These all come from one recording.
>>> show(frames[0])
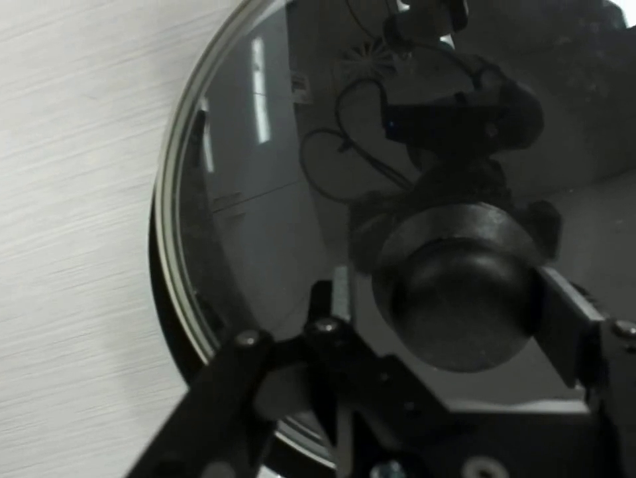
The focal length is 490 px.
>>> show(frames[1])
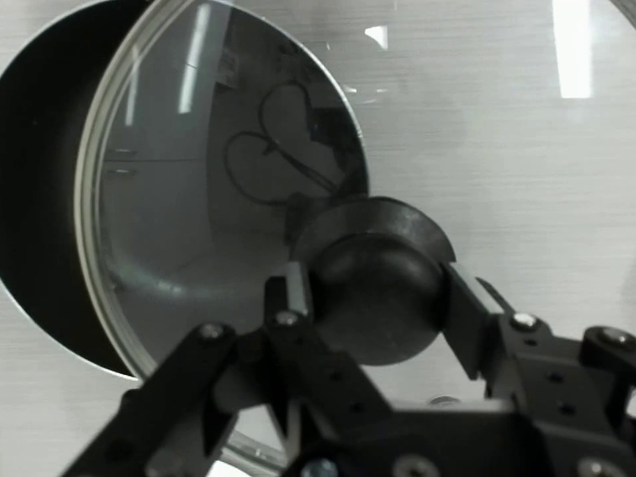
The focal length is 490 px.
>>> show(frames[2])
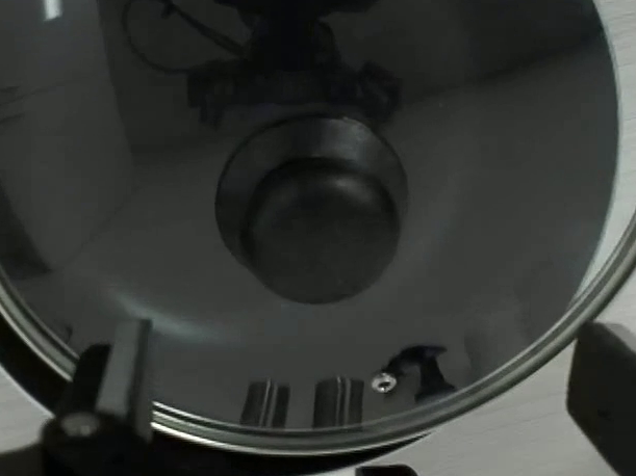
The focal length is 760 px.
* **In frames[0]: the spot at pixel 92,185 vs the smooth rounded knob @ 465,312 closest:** the smooth rounded knob @ 465,312
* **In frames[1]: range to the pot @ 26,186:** 0.305 m
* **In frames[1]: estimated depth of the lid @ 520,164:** 0.401 m
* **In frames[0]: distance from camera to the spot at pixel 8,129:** 0.327 m
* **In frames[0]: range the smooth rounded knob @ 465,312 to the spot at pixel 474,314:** 0.003 m
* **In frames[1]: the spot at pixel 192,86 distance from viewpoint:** 0.202 m
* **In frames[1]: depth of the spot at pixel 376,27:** 0.365 m
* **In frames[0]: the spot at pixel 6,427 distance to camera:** 0.386 m
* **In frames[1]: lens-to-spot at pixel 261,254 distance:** 0.231 m
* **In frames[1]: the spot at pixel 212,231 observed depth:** 0.226 m
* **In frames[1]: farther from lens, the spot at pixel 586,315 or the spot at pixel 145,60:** the spot at pixel 586,315
